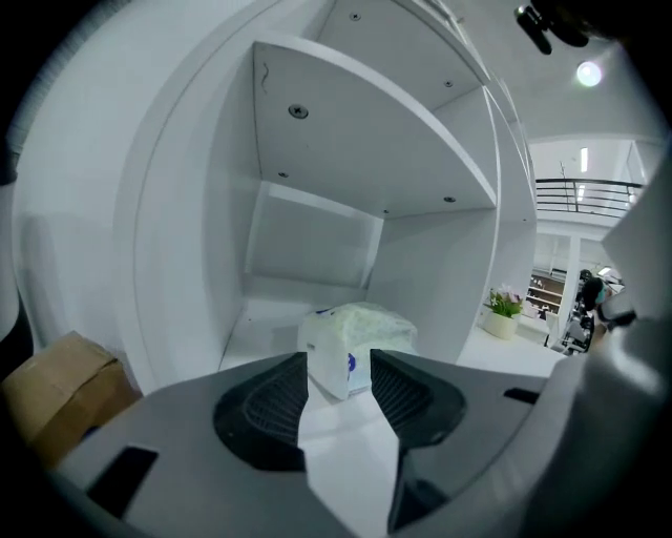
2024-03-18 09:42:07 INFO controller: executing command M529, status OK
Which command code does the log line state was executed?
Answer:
M529
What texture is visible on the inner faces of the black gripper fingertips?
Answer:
The inner faces of the black fingertips have a ribbed, grid-like texture.
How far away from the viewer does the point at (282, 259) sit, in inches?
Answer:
approx. 11.3 inches
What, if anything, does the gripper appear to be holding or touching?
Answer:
Nothing appears to be firmly held; a soft white package is just beyond the open fingers.
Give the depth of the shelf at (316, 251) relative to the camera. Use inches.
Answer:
approx. 12.1 inches
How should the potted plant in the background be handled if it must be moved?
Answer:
It should be held by its pot and kept upright so that the flowers and leaves are not damaged.
